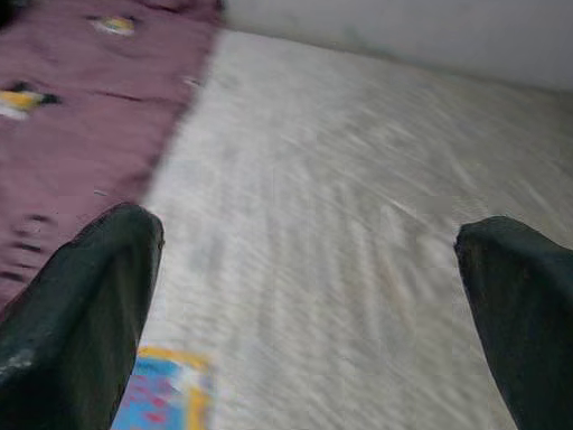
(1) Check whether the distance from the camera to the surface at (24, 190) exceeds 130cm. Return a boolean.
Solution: false
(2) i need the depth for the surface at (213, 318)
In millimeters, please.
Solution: 513mm
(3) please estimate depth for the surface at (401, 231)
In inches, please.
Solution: 28.3in
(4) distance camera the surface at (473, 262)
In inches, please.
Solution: 3.9in
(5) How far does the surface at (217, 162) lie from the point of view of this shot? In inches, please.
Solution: 30.0in
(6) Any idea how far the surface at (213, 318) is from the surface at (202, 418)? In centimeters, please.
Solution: 11.6cm
